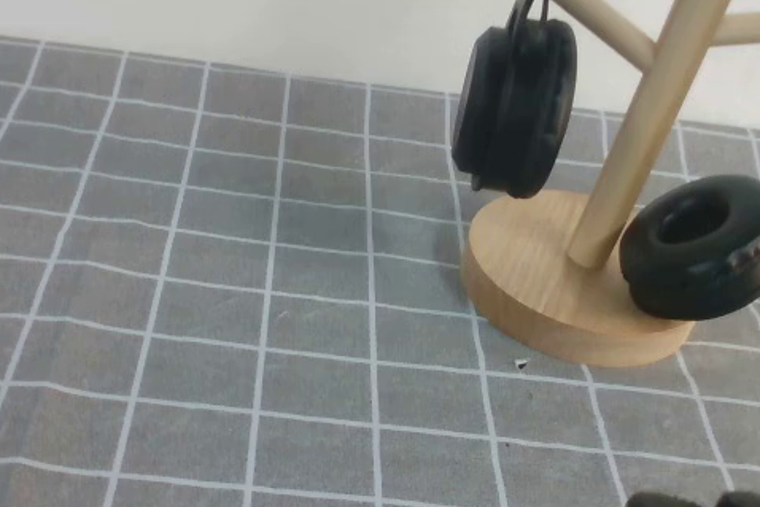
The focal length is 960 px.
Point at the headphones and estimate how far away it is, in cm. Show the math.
Position in the image: (522, 69)
Opposite edges: (468, 68), (572, 91)
Apparent span = sqrt((572 - 468)**2 + (91 - 68)**2) = 107 px
True span ~ 4.7 cm
Depth = focal length * true span / apparent span = 960 * 4.7 / 107 = 42.2 cm
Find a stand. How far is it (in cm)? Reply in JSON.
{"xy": [539, 267], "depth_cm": 47.4}
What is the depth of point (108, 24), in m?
0.603
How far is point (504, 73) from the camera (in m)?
0.421
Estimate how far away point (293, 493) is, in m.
0.374
